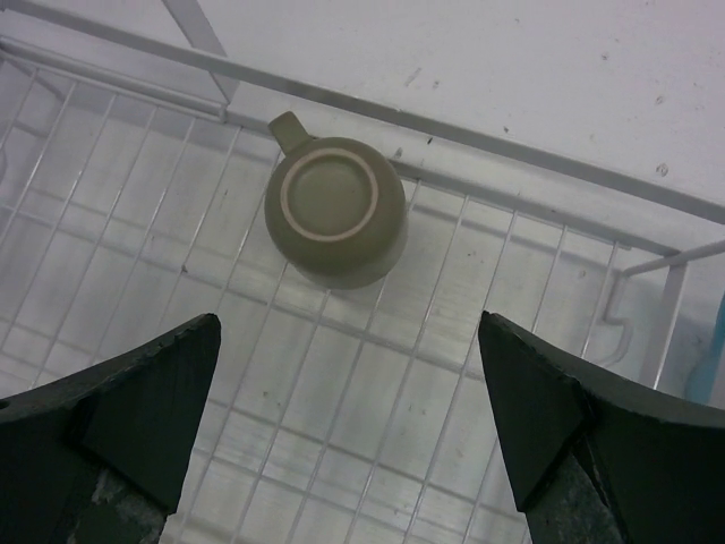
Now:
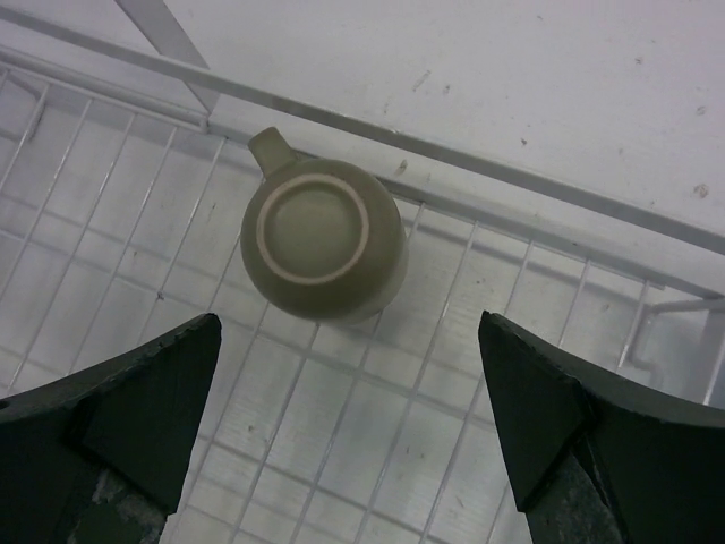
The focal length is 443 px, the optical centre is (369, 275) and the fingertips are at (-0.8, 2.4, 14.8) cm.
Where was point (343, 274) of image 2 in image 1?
[355, 233]
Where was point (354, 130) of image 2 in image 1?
[363, 112]
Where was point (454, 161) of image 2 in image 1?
[451, 136]
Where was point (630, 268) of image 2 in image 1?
[601, 231]
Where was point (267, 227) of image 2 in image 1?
[290, 193]
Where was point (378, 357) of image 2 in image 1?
[382, 322]
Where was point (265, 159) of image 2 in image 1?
[284, 138]
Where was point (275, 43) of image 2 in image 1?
[279, 42]
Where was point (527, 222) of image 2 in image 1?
[512, 193]
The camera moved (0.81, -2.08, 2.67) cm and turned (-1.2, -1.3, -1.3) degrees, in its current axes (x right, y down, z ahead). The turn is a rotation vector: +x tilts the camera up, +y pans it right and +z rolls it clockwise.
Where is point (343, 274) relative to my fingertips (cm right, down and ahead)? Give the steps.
Same point in image 1: (355, 233)
Lens distortion: small
Without the rotation = (355, 233) rotated by (1.2, 1.3, 1.3) degrees = (366, 223)
Disparity in y = 223 - 274 = -51 px
Pixels from centre = 223 - 275 = -52 px
Depth = (focal length * move down - pixels from centre * move ahead) / disparity = (443 * (-2.08) - (-52) * 2.67) / (-51) = (-921.44 - (-138.84)) / (-51) = -782.6 / (-51) = 15.3 cm
Right of the camera = (x - centre x) * depth / focal length = (343 - 369) * 15.3 / 443 = -0.9 cm
Down from the camera = (y - centre y) * depth / focal length = (274 - 275) * 15.3 / 443 = 0.0 cm
Offset = (right, down, depth) - fingertips = (-0.9, 0.0, 15.3) - (-0.8, 2.4, 14.8) = (-0.1, -2.4, 0.5) cm
Would the fingertips close on that exact spot? no
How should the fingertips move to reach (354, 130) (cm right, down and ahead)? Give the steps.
Same point in image 1: (363, 112)
Lens distortion: small
Without the rotation = (363, 112) rotated by (1.2, 1.3, 1.3) degrees = (377, 101)
Disparity in y = 101 - 130 = -29 px
Pixels from centre = 101 - 275 = -174 px
Depth = (focal length * move down - pixels from centre * move ahead) / disparity = (443 * (-2.08) - (-174) * 2.67) / (-29) = (-921.44 - (-464.58)) / (-29) = -456.86 / (-29) = 15.8 cm
Right of the camera = (x - centre x) * depth / focal length = (354 - 369) * 15.8 / 443 = -0.5 cm
Down from the camera = (y - centre y) * depth / focal length = (130 - 275) * 15.8 / 443 = -5.2 cm
Offset = (right, down, depth) - fingertips = (-0.5, -5.2, 15.8) - (-0.8, 2.4, 14.8) = (0.3, -7.6, 1.0) cm
Would the fingertips close on that exact spot? no
